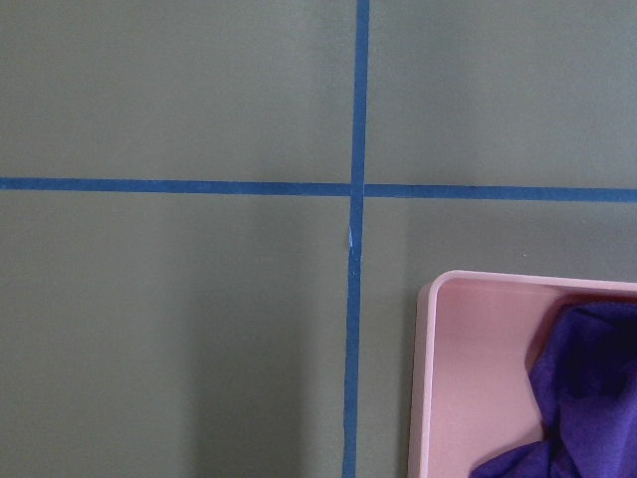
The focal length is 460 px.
depth at the spot at pixel (x=24, y=62) - 38.6 cm
the spot at pixel (x=479, y=101) observed depth - 35.8 cm
distant one of the spot at pixel (x=53, y=77), the spot at pixel (x=434, y=304) - The spot at pixel (x=53, y=77)
estimated depth of the spot at pixel (x=325, y=410) - 35.2 cm
the spot at pixel (x=327, y=102) depth (from camera) - 36.6 cm
